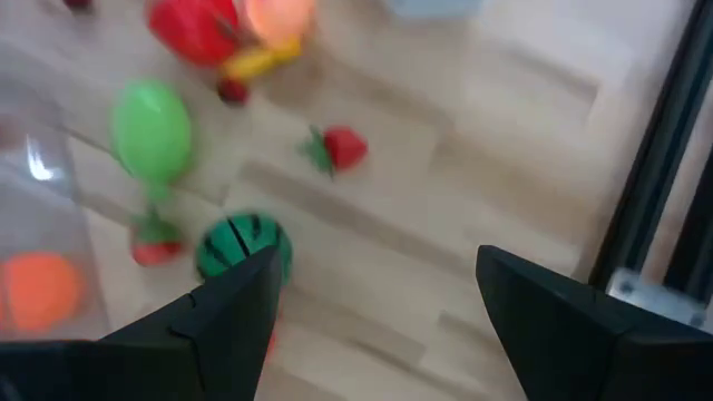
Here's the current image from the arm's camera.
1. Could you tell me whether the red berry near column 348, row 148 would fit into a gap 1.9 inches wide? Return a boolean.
true
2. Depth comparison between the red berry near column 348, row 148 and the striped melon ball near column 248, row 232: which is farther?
the red berry
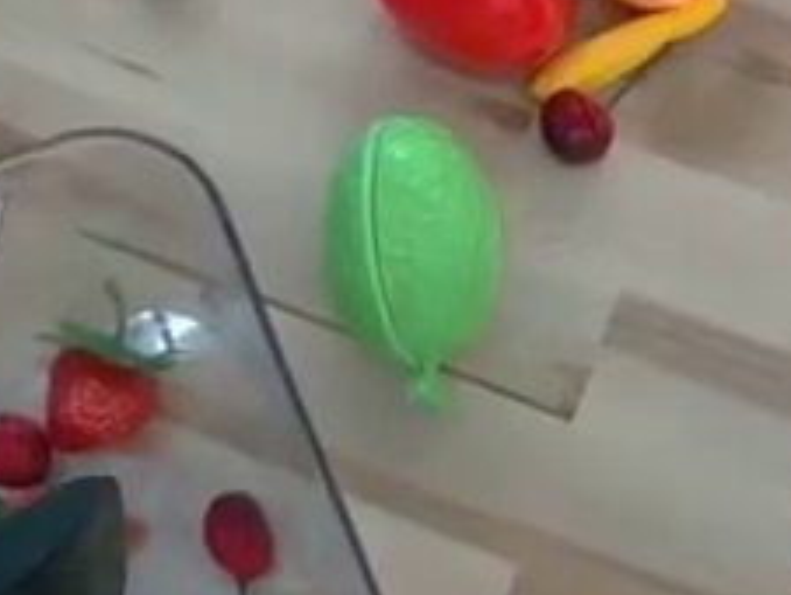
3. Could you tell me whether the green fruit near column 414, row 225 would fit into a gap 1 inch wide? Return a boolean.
false
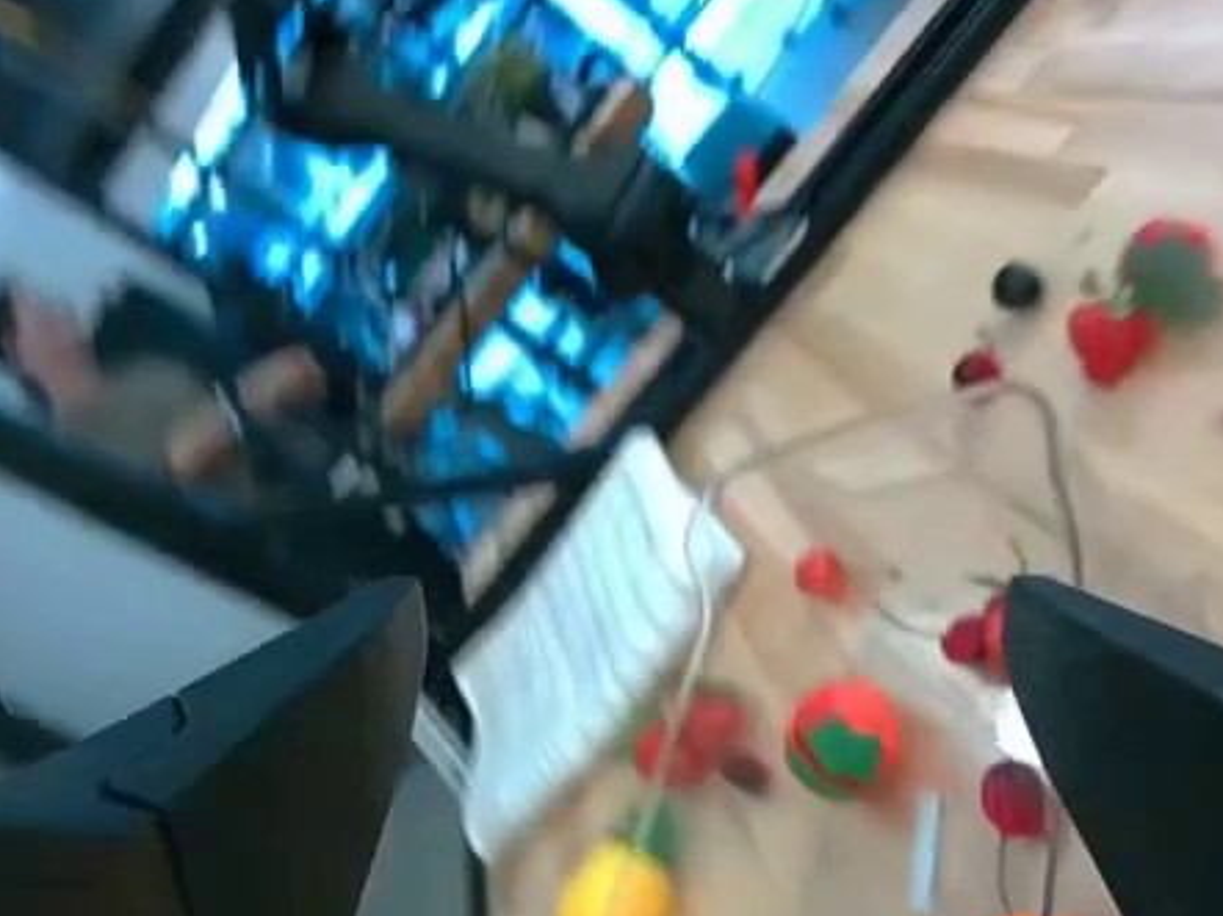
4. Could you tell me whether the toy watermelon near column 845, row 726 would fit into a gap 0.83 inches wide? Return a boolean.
false
